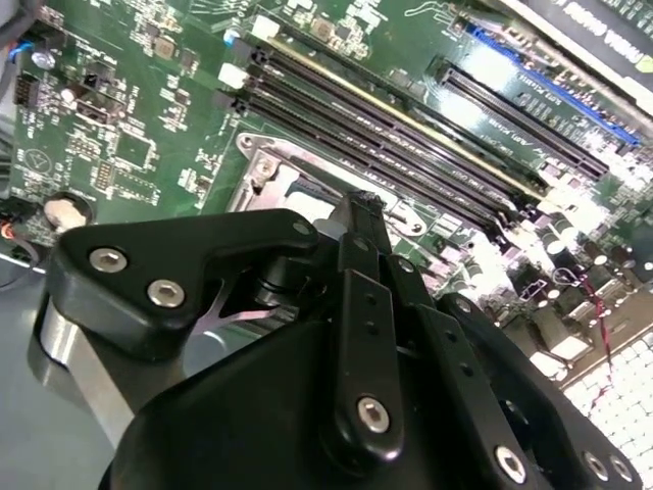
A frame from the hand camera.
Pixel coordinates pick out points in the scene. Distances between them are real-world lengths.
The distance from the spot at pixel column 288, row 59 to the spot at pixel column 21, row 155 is 5.4 in.
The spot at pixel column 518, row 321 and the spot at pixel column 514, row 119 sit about 5.1 in from each other.
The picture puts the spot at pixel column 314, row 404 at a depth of 2.7 in.
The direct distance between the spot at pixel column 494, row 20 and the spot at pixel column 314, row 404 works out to 3.9 in.
